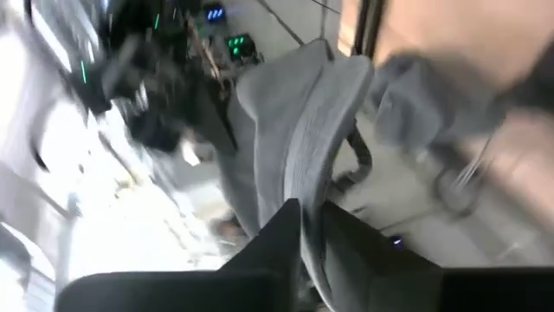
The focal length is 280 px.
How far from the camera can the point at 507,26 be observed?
17.92 inches

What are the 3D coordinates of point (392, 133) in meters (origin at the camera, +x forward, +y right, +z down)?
(0.547, 0.221, -0.050)

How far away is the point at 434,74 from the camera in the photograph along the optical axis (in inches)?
18.74

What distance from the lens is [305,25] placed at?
9.844 ft

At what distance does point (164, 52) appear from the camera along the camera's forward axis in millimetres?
250

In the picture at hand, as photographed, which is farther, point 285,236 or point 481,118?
point 481,118

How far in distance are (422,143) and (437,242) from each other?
193.1cm

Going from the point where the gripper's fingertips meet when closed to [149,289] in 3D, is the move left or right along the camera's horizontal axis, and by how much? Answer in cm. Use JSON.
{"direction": "left", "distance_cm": 2.7}

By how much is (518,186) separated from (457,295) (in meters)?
0.639

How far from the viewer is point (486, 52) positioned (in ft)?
1.638

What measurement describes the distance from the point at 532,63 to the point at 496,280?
577 mm

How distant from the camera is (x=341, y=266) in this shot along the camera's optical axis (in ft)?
0.254

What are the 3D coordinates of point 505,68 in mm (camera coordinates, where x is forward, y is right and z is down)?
(476, 390, -156)

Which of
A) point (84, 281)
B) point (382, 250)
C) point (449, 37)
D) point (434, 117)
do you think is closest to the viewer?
point (84, 281)

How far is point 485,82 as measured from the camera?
49.8 centimetres

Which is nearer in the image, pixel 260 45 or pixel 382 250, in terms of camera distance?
pixel 382 250

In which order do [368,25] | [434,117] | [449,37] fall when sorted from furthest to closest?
[368,25]
[449,37]
[434,117]

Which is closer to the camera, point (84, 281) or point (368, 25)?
point (84, 281)

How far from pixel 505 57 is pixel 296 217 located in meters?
0.573

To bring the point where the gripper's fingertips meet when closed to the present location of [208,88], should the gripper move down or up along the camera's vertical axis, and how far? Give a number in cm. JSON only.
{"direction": "up", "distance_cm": 8.6}

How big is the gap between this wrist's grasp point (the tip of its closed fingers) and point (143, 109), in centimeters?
23.3

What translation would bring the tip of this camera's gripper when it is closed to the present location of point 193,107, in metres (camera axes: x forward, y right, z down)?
(0.165, -0.094, -0.069)

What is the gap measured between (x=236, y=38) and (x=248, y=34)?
1.029 feet

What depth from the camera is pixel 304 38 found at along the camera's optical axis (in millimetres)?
3123

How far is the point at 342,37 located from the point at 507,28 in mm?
515

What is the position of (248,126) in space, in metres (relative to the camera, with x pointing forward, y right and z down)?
(0.259, -0.028, -0.029)

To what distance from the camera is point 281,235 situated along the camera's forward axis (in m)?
0.075
